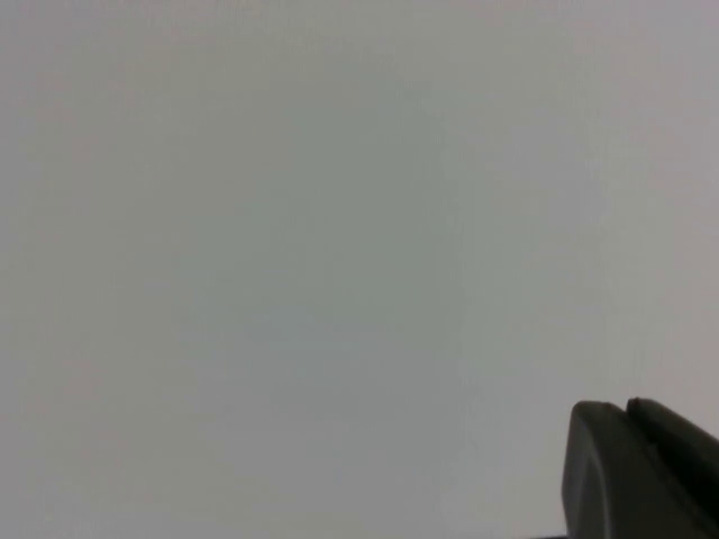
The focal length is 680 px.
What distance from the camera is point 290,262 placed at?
42.8 cm

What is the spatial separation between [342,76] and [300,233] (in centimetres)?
9.7

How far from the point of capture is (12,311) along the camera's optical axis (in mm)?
430

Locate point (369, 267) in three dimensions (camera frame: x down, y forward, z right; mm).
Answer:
(-5, 430, 4)

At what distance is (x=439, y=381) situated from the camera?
17.36 inches

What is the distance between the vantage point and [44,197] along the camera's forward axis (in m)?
0.42

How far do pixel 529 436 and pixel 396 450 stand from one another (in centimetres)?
8.8

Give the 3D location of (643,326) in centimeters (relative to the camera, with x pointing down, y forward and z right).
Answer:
(3.2, 43.9, 17.9)

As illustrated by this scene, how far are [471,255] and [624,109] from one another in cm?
12.6

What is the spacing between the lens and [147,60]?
0.41 metres

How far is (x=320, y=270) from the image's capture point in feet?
1.41

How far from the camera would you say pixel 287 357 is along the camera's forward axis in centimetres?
43.8

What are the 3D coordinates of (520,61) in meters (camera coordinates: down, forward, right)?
(-0.128, 0.410, 0.095)

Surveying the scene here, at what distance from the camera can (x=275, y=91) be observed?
412 millimetres

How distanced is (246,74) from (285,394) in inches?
7.90

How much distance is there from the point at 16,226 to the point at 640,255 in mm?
387

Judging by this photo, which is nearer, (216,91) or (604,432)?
(604,432)

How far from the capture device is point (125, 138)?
1.361 feet

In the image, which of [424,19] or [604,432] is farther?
[424,19]

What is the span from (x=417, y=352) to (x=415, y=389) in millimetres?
25

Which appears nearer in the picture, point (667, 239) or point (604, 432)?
point (604, 432)
